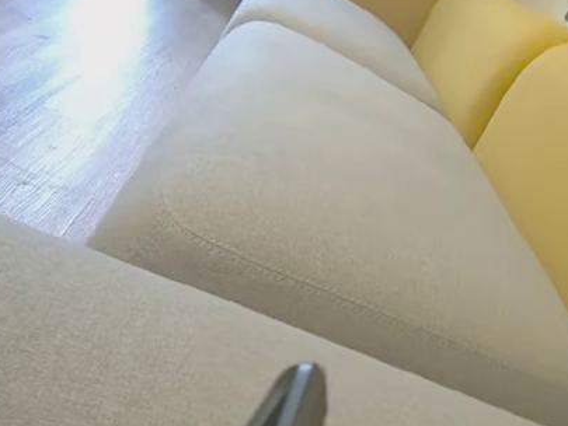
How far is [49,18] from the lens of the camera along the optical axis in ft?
6.965

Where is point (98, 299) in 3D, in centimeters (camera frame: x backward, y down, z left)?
(-41.8, 5.0, 10.2)

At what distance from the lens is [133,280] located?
45.6 centimetres

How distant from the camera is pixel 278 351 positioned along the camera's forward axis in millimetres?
444

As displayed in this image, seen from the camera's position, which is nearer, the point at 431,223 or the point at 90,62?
the point at 431,223

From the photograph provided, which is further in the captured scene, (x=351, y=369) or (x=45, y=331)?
(x=351, y=369)

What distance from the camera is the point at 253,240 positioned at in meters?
0.647

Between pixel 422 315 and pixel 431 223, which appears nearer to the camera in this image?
pixel 422 315

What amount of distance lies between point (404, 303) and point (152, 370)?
0.342 meters

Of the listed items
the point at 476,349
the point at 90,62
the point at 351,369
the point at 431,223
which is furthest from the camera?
the point at 90,62

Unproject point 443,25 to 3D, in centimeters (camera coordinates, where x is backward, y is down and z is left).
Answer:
(-243.9, -65.1, -55.5)

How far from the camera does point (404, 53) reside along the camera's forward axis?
222.4 cm

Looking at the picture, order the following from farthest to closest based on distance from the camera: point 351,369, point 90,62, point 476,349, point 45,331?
point 90,62, point 476,349, point 351,369, point 45,331

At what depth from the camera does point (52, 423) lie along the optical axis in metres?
0.310

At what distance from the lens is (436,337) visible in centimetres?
65.4

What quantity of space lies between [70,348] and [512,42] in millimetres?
1605

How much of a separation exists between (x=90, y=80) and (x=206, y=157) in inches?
47.07

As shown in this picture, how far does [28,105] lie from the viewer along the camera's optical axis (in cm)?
156.0

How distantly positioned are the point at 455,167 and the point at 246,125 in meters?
0.463

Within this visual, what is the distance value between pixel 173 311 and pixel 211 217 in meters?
0.223

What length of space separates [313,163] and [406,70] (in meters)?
1.239

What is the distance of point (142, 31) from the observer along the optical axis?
2456 mm

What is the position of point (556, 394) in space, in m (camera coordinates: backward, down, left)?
(-0.676, 0.191, -0.285)
